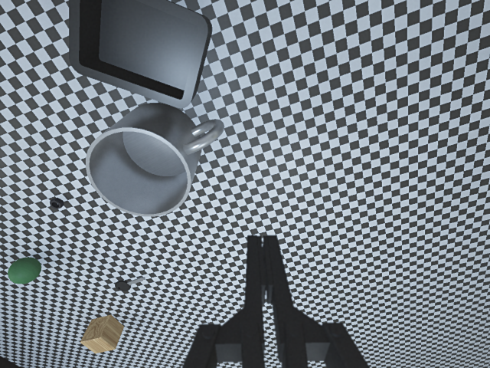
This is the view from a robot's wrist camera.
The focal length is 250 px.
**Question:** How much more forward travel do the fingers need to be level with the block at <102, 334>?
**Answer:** Around 13.4 centimeters.

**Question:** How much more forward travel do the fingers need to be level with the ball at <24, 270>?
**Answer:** Around 14.1 centimeters.

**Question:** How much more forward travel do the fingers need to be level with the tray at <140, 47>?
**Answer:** Around 16.7 centimeters.

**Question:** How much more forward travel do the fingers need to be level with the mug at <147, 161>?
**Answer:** Around 16.6 centimeters.

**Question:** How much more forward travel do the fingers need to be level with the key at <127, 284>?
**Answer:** Around 16.7 centimeters.

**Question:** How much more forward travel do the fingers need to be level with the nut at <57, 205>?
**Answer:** Around 16.6 centimeters.

